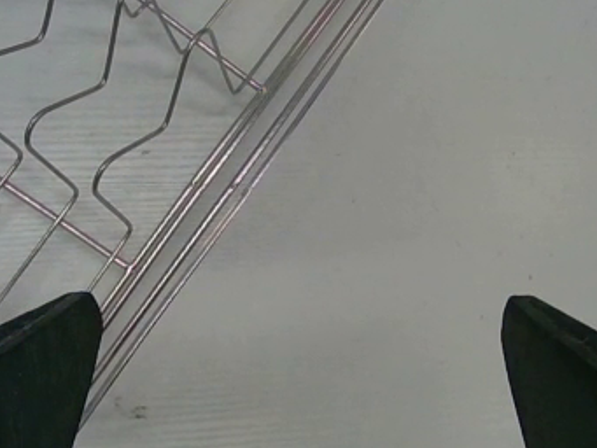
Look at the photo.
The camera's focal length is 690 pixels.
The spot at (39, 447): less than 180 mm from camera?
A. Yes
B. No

A

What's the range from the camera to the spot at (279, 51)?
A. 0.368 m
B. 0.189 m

A

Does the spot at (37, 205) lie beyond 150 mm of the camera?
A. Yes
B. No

A

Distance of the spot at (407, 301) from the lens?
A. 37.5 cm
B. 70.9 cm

A

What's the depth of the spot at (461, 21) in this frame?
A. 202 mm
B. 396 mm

B

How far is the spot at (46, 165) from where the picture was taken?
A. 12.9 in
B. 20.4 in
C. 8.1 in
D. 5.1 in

A

